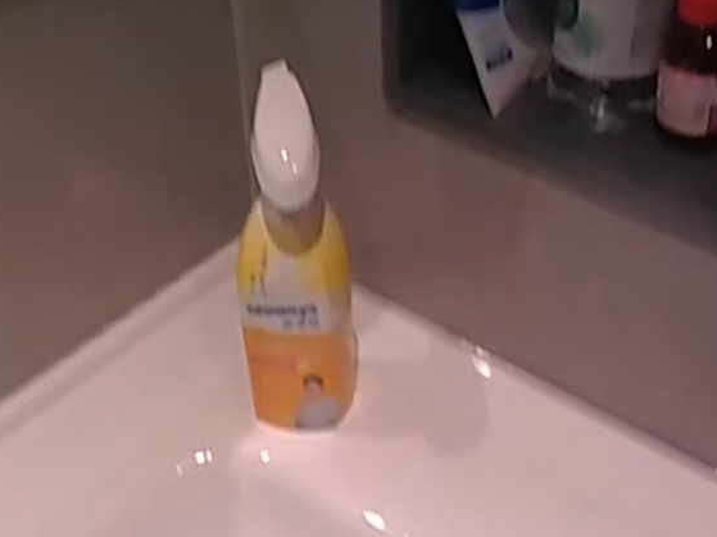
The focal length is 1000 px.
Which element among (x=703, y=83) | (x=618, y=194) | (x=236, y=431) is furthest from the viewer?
(x=236, y=431)

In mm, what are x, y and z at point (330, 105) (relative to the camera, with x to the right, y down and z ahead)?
(-19, -117, 721)

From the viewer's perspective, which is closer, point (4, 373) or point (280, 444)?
point (280, 444)

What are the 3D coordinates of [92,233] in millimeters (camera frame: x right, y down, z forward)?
(-226, -31, 894)

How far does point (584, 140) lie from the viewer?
2.082 feet

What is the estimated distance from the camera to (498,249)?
2.303 feet

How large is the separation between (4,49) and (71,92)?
58 millimetres

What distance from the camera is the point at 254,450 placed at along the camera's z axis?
68.3 cm

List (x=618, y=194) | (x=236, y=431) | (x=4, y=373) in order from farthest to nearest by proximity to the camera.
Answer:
(x=4, y=373), (x=236, y=431), (x=618, y=194)

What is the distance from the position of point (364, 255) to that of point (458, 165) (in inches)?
4.51

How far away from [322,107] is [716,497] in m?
0.38

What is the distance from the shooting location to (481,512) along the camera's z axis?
0.63 m

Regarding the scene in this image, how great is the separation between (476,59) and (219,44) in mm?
239

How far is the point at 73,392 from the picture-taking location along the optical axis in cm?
73.2

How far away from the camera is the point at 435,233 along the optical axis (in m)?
0.72

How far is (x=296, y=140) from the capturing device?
1.873 ft

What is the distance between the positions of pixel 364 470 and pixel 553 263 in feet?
0.62

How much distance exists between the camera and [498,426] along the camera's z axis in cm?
68.2

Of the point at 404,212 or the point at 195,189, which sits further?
the point at 195,189

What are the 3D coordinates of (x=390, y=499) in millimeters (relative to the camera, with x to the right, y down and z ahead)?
(22, 150, 656)

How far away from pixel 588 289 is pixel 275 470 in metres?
0.24

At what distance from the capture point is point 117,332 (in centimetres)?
76.1

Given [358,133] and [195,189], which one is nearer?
[358,133]
